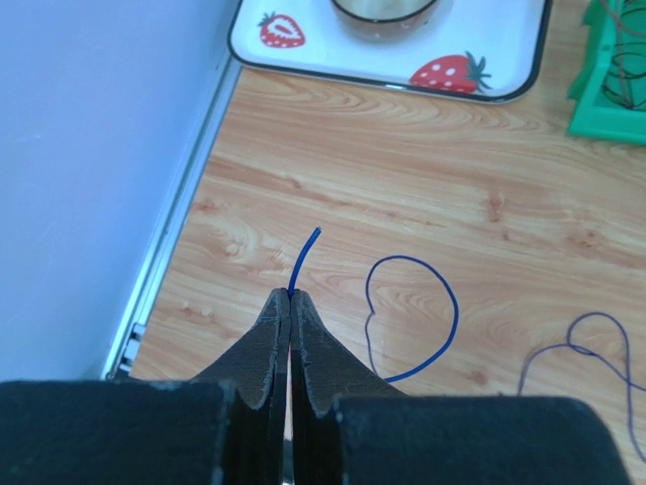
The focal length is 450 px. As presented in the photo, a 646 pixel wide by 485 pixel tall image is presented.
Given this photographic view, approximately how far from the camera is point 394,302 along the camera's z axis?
457mm

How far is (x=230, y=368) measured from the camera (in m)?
0.082

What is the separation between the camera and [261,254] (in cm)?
48.8

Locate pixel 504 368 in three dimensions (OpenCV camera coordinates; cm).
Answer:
(17.0, 11.9, 43.0)

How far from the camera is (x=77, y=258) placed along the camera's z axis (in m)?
0.428

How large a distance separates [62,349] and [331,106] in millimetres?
394

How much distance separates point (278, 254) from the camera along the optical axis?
0.485m

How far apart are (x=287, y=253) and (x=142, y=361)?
0.658ft

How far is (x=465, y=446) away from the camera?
0.031m

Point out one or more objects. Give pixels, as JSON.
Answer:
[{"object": "blue cable", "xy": [406, 257]}]

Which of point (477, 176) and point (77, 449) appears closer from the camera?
point (77, 449)

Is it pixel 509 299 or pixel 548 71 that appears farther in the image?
pixel 548 71

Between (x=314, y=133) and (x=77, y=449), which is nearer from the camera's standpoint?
(x=77, y=449)

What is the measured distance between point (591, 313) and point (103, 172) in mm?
491

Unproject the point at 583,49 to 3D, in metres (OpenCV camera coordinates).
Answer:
(0.276, -0.206, 0.491)

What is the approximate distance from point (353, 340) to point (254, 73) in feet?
1.111

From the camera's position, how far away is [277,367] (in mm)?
84

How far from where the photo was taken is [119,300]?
0.494 m
